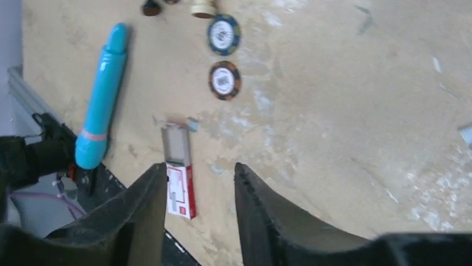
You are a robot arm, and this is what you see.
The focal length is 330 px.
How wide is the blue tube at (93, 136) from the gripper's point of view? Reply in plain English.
Just about 34mm.
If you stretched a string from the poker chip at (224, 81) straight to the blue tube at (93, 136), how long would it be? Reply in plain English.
My estimate is 245mm.
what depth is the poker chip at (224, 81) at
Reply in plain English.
I'd say 333mm.
